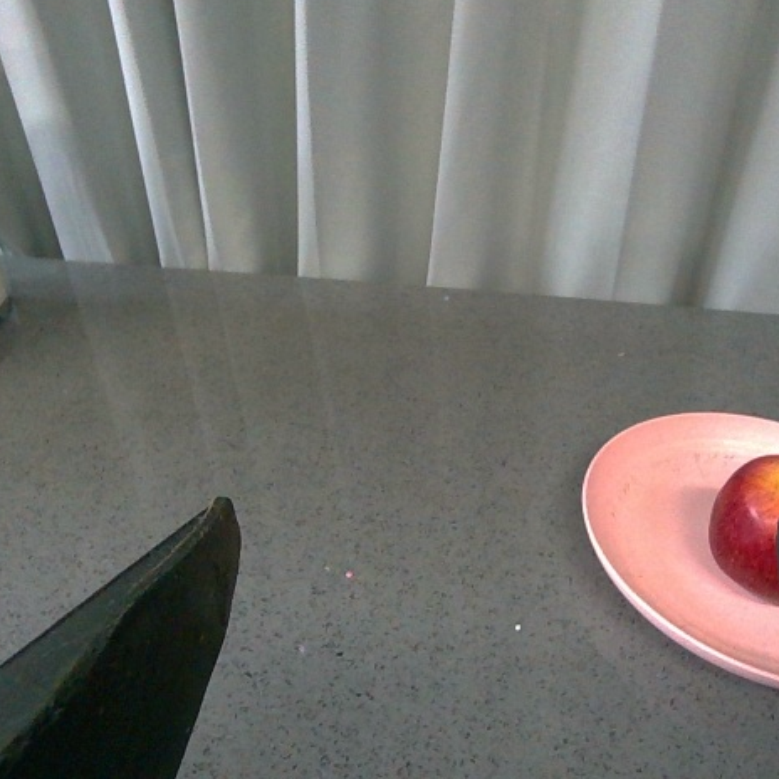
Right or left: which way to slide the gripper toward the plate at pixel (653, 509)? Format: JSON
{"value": "right"}

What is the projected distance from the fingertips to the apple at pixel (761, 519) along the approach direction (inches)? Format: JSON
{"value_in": 7.8}

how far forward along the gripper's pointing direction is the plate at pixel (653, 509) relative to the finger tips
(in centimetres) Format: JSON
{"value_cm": 26.9}

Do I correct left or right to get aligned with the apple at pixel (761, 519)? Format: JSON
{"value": "right"}

